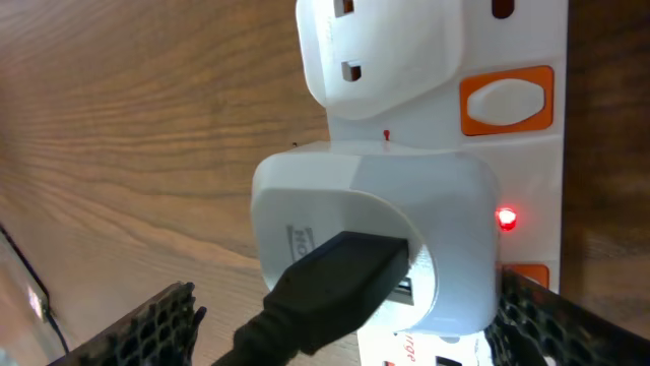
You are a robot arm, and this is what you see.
In camera coordinates, the point at (36, 166) has a depth of 0.346 m.
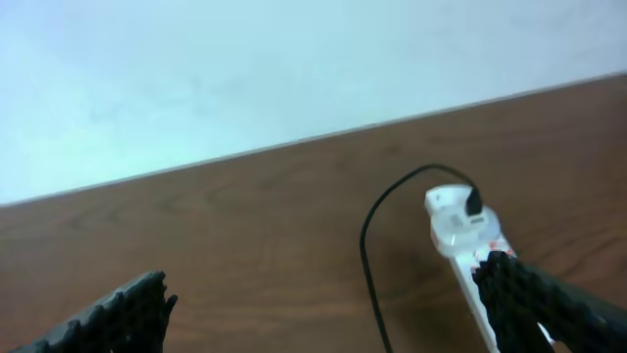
In camera coordinates, the point at (598, 205) has a depth of 0.398 m.
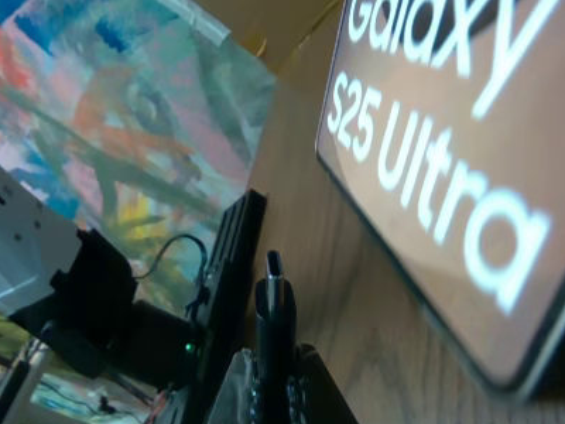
In camera coordinates, the point at (363, 419) has a depth of 0.243 m.
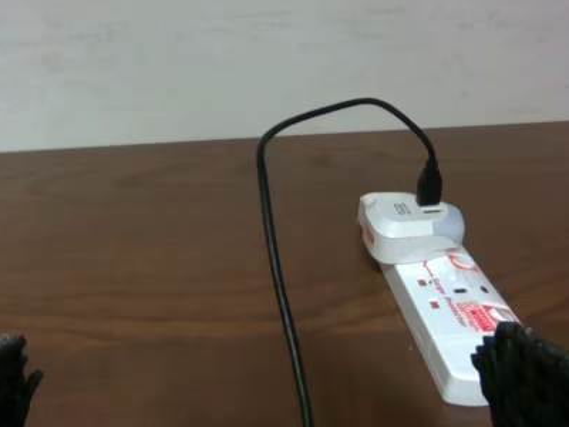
In camera coordinates, the point at (164, 86) has a depth of 0.570 m.
